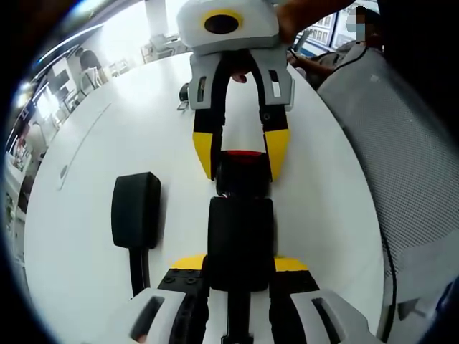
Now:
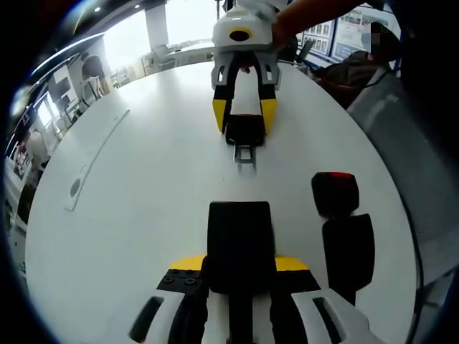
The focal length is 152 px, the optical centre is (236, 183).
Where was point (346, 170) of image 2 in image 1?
hidden
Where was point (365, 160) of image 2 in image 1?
[321, 134]
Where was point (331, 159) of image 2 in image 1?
hidden
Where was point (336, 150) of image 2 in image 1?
hidden
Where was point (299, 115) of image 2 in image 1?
[249, 92]
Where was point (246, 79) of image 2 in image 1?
hidden
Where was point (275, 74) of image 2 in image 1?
moved
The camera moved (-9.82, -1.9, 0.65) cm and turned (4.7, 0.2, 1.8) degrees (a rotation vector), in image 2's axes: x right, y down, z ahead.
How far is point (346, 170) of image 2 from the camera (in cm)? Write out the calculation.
Same point in image 1: hidden, so can't triangulate
Depth by eye ≈ 17.6 cm
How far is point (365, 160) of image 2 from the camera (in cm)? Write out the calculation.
Same point in image 1: (321, 134)
Lens distortion: too large to triangulate
Depth by eye ≈ 18.8 cm
